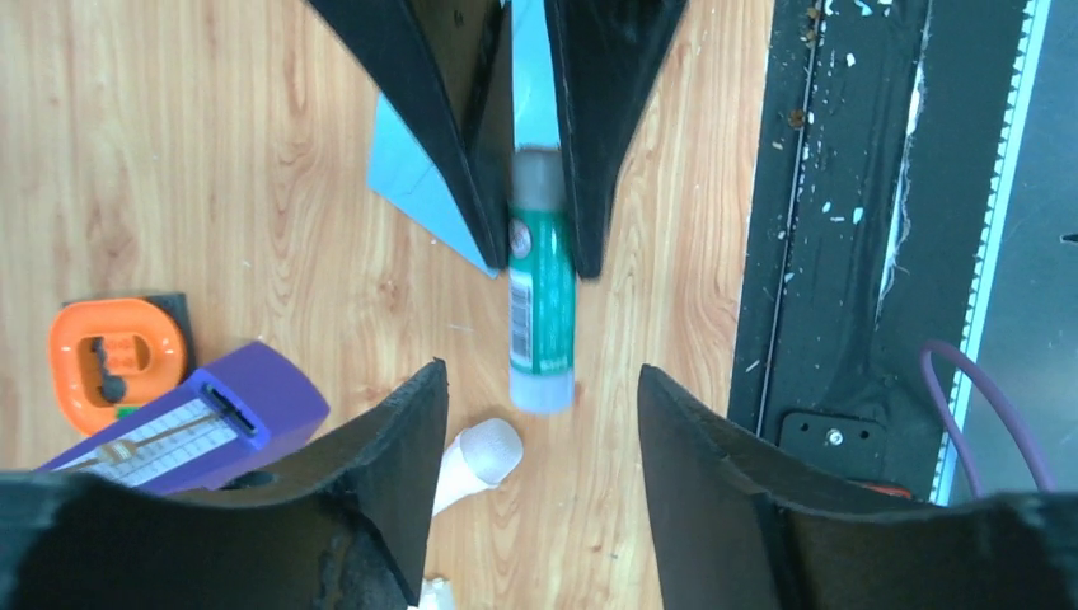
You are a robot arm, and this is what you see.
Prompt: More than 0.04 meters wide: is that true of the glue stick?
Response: nope

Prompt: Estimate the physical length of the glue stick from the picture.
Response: approximately 0.07 meters

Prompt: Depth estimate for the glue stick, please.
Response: approximately 0.14 meters

